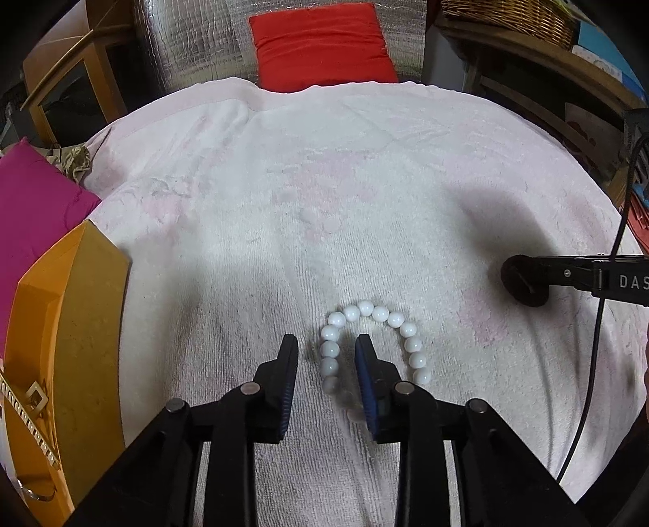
Between the point at (277, 448) and the towel seen at (324, 183), the one closer to the camera is the point at (277, 448).
The point at (473, 313) and the towel seen at (324, 183) sit about 0.155 metres from each other.
The distance between the camera and the point at (326, 390) comes out to 0.121 metres.
From where the picture was taken, the point at (473, 313) is about 0.133 metres away.
The range from the camera to the point at (338, 330) is 0.137 metres.
Weighing the point at (390, 144) against the point at (395, 401) for camera distance, the nearer is the point at (395, 401).
